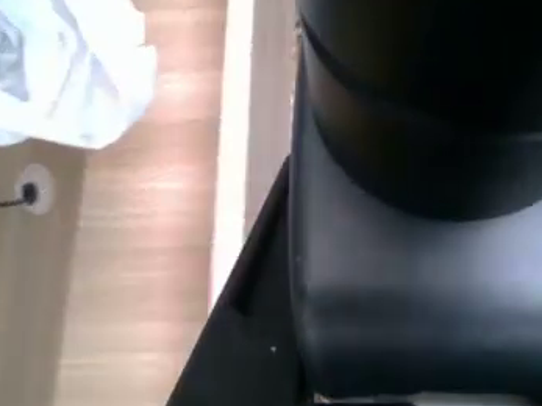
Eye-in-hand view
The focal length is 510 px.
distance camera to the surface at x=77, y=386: 59.7 cm
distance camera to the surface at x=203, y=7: 69.7 cm
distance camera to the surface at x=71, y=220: 64.2 cm
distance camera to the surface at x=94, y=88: 50.7 cm
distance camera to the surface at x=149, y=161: 65.0 cm
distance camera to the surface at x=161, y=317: 59.2 cm
